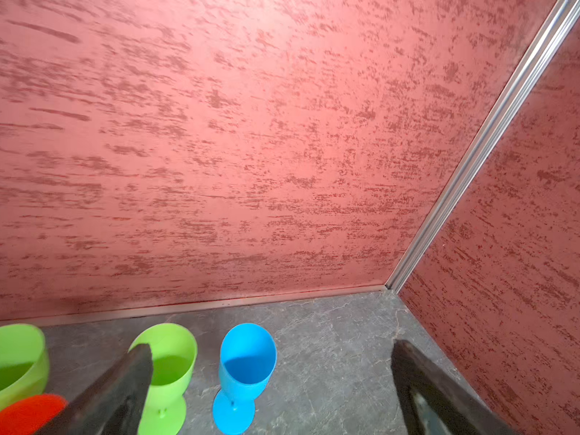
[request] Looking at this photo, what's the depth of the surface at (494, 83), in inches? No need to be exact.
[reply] 22 in
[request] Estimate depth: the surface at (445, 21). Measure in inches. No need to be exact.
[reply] 17 in
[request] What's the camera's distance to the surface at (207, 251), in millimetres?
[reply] 510 mm
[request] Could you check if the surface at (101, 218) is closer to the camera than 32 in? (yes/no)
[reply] yes
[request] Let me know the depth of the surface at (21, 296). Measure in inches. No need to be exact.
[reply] 16 in
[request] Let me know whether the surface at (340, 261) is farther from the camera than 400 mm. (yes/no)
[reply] yes
